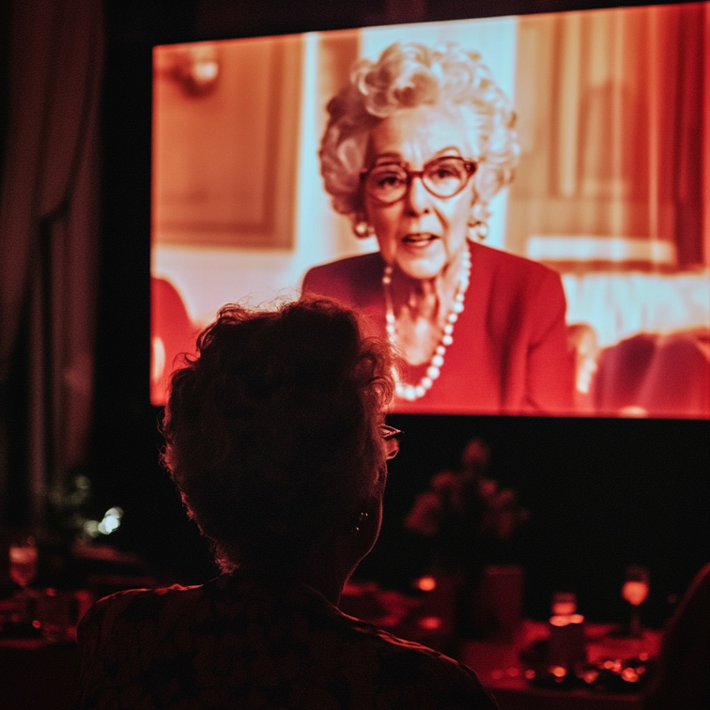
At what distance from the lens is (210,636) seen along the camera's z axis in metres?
1.08

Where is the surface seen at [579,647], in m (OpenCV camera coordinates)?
(0.51, 0.66, 2.33)

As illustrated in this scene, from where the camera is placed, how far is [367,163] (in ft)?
15.4

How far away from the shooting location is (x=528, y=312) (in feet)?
14.9

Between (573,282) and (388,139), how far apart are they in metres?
1.02

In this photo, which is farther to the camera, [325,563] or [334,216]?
[334,216]

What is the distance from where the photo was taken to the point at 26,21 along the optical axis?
5160mm

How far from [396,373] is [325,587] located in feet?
0.91

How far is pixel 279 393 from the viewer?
3.85 ft

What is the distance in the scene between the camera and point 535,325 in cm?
452

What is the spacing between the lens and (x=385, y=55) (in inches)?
184

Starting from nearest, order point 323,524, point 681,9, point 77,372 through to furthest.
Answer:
point 323,524 < point 681,9 < point 77,372

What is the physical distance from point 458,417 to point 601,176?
4.08 feet

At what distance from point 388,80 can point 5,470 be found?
272 cm

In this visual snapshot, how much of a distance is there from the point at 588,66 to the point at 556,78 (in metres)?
0.14

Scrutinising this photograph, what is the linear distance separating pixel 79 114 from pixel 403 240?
177 centimetres

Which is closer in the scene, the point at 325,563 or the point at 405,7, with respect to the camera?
the point at 325,563

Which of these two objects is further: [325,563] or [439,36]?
[439,36]

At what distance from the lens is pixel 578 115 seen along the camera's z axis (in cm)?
446

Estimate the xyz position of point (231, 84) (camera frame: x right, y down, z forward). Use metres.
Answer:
(-0.58, -1.27, 4.98)

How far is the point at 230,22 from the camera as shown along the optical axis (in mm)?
5126

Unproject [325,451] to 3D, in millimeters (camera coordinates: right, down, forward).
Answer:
(-34, 109, 1186)

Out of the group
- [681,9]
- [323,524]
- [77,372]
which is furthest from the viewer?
[77,372]
